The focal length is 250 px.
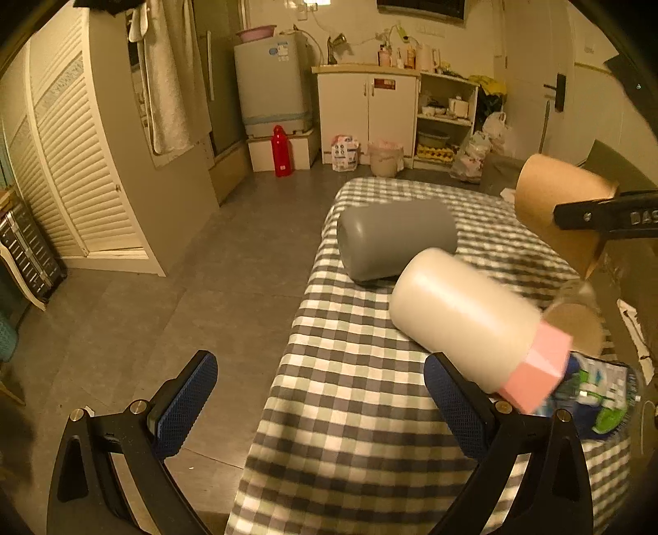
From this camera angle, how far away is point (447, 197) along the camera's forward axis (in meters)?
0.357

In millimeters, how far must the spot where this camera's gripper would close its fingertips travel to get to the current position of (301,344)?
64

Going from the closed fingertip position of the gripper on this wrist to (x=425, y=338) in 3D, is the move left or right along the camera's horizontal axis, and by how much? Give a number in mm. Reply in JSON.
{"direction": "right", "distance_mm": 71}

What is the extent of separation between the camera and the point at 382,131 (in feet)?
5.063

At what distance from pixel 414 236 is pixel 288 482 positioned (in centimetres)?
20.3

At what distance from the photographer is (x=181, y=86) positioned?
0.766 metres

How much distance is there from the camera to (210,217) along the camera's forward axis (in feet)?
4.409

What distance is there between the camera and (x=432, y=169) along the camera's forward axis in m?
1.682

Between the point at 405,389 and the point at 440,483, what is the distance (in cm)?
7.5

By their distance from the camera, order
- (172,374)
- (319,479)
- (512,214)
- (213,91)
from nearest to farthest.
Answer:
(319,479) < (512,214) < (172,374) < (213,91)

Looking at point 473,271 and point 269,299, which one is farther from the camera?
point 269,299

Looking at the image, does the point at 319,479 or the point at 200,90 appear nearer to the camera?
the point at 319,479

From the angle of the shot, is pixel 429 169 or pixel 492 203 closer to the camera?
pixel 492 203

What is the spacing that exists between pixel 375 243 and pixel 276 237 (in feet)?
3.350

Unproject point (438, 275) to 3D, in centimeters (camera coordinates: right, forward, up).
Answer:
(7.6, 14.9, 0.4)

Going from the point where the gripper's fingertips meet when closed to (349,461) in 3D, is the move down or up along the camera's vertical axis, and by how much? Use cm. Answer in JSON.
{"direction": "down", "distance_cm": 7.7}

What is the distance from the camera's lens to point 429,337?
0.153 meters

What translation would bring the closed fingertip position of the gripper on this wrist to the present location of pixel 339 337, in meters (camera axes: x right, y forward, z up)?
(0.016, 0.064, -0.009)

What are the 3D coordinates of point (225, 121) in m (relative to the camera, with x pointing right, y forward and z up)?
(-0.632, 1.366, 1.081)

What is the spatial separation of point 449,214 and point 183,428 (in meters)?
0.240

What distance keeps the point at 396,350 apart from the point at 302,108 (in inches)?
69.66

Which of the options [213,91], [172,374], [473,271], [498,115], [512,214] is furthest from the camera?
[498,115]

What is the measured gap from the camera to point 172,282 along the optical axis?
984 mm

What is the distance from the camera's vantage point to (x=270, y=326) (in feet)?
2.692

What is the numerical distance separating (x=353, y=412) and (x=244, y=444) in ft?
1.886

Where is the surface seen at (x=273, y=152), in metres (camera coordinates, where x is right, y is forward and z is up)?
(-0.322, 1.590, 0.914)

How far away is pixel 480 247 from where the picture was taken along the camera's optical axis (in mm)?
265
